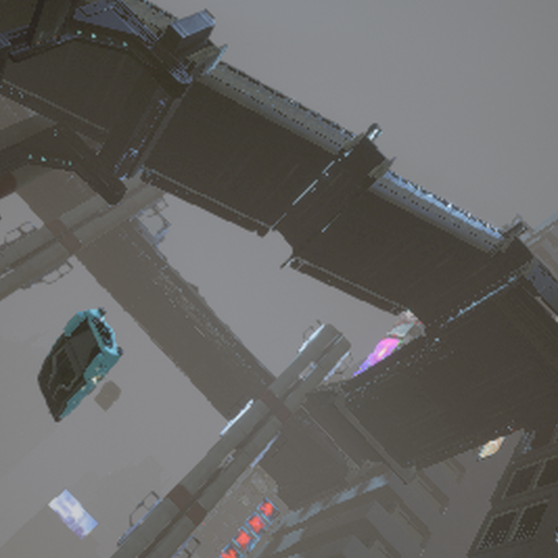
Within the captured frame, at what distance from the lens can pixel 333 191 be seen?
1076 inches

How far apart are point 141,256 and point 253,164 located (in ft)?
58.5

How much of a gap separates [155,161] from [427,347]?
14.5m

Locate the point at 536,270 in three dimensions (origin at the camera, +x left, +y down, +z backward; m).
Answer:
(-9.24, -0.01, -27.60)

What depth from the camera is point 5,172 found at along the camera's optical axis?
75.8 feet

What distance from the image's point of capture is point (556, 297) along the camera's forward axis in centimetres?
2742

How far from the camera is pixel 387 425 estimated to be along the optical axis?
33.9 m

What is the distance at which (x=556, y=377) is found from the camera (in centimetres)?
2795

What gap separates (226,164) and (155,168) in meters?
2.73

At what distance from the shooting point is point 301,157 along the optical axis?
26.0m

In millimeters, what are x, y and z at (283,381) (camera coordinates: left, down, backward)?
(-103, 6300, -40783)

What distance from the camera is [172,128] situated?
2503 cm

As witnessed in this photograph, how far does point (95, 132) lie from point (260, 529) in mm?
31419

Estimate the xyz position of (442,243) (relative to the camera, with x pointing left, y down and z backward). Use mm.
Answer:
(-5918, -1091, -27771)

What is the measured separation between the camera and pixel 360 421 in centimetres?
3465

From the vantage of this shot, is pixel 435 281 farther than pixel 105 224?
No

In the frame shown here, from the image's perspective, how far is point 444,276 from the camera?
2922 cm

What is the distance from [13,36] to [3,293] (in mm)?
17459

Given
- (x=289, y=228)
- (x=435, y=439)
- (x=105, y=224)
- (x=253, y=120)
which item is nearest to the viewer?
(x=253, y=120)

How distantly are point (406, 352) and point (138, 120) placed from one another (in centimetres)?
1630

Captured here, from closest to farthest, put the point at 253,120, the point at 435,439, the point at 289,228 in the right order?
the point at 253,120, the point at 289,228, the point at 435,439

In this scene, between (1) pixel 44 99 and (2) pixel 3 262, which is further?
(2) pixel 3 262

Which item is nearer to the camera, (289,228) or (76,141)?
(76,141)
